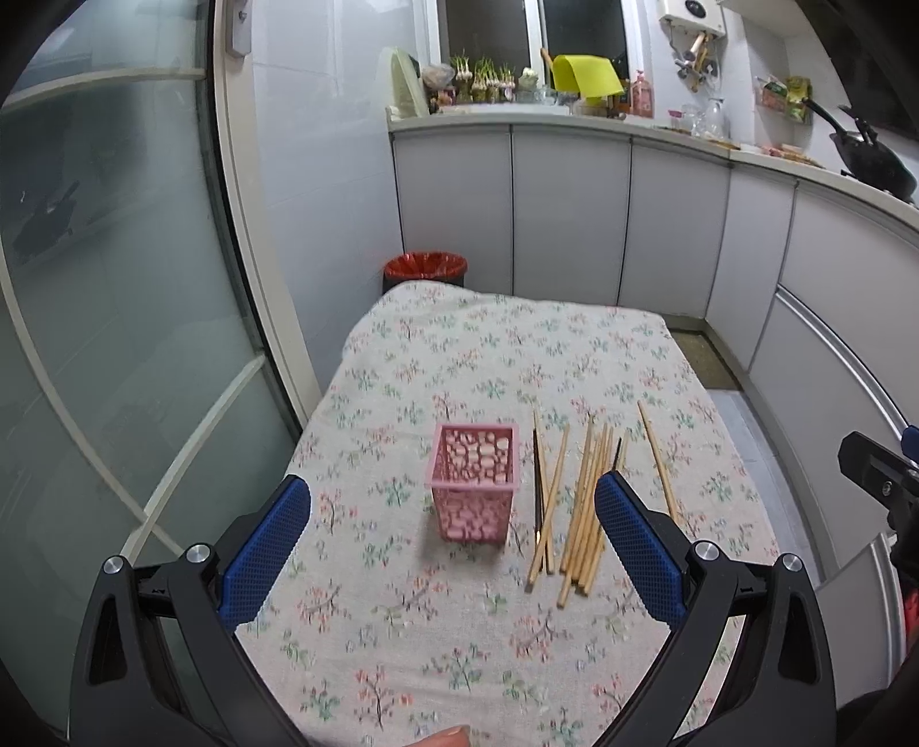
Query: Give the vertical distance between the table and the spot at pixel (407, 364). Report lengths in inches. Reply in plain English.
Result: Measured up from the table, the spot at pixel (407, 364) is at 0.0 inches.
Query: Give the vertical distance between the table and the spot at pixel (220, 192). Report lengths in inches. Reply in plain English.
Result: The spot at pixel (220, 192) is 13.3 inches above the table.
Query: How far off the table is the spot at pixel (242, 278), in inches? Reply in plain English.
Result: The spot at pixel (242, 278) is 9.1 inches above the table.
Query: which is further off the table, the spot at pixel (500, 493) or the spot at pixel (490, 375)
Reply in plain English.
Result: The one that's higher is the spot at pixel (500, 493).
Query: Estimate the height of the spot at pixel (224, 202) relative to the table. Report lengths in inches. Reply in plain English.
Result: The spot at pixel (224, 202) is 12.8 inches above the table.
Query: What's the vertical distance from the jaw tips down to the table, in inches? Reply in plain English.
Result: To bring its tips level with the table, the hand must descend 8.9 inches.
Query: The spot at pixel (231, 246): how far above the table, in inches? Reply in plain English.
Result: Relative to the table, the height of the spot at pixel (231, 246) is 10.7 inches.
